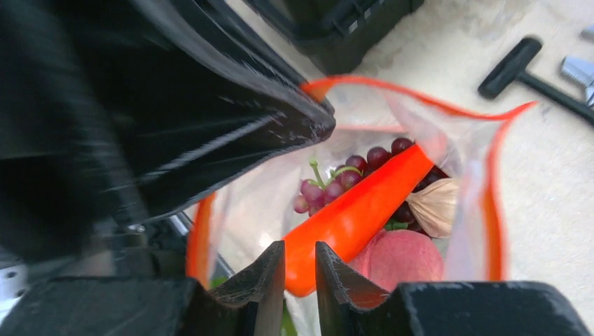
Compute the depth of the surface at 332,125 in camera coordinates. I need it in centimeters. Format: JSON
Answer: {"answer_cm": 12.2}
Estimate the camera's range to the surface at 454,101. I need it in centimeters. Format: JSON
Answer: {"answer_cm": 34.4}
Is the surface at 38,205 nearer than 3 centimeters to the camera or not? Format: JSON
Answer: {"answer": false}
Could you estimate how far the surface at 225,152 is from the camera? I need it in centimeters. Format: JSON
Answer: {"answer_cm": 10.5}
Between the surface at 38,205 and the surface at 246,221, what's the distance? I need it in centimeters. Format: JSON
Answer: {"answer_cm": 34.4}
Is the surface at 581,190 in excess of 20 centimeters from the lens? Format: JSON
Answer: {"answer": true}
